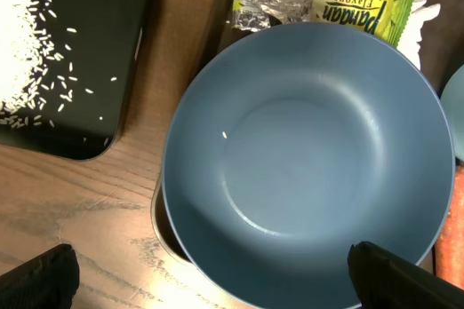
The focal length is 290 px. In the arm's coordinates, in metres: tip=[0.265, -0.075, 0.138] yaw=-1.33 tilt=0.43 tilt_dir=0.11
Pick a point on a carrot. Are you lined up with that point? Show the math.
Carrot: at (455, 241)
Going straight down, the gripper lands at: (200, 194)
Offset right in the picture ≈ 0.206 m
Offset up in the picture ≈ -0.037 m
Picture right, in the arm's axes = (cos(yaw), sin(yaw)) = (cos(-1.33), sin(-1.33)) = (0.238, -0.971)
Picture up, in the arm's axes = (-sin(yaw), cos(yaw)) = (0.971, 0.238)
Move = offset right × picture right + offset up × picture up = 0.206 × (0.238, -0.971) + (-0.037) × (0.971, 0.238) = (0.013, -0.209) m
New position = tip + move = (0.265, -0.075) + (0.013, -0.209) = (0.278, -0.284) m
Length of the move = √(0.013² + (-0.209)²) = 0.209 m
Lined up (within 0.02 m)? 0.209 ≥ 0.02, so no
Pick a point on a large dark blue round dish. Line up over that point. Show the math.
Large dark blue round dish: at (309, 163)
Going straight down, the gripper lands at: (200, 194)
Offset right in the picture ≈ 0.091 m
Offset up in the picture ≈ 0.024 m
Picture right, in the arm's axes = (cos(yaw), sin(yaw)) = (cos(-1.33), sin(-1.33)) = (0.238, -0.971)
Picture up, in the arm's axes = (-sin(yaw), cos(yaw)) = (0.971, 0.238)
Move = offset right × picture right + offset up × picture up = 0.091 × (0.238, -0.971) + 0.024 × (0.971, 0.238) = (0.045, -0.083) m
New position = tip + move = (0.265, -0.075) + (0.045, -0.083) = (0.310, -0.158) m
Length of the move = √(0.045² + (-0.083)²) = 0.094 m
Lined up to begin with (within 0.02 m)? 0.094 ≥ 0.02, so no
